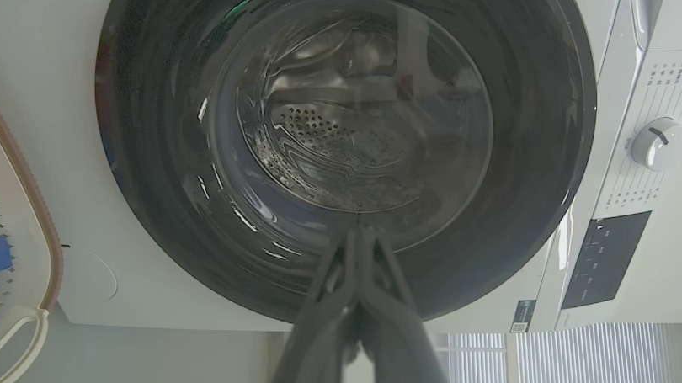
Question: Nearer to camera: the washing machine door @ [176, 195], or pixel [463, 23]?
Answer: Pixel [463, 23].

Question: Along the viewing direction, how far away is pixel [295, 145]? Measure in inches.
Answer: About 20.1 in.

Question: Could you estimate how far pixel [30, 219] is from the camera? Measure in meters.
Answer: About 0.470 m.

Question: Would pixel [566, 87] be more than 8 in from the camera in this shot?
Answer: Yes.

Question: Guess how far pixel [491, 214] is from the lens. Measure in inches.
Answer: About 18.1 in.

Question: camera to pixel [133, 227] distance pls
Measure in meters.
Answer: About 0.543 m.

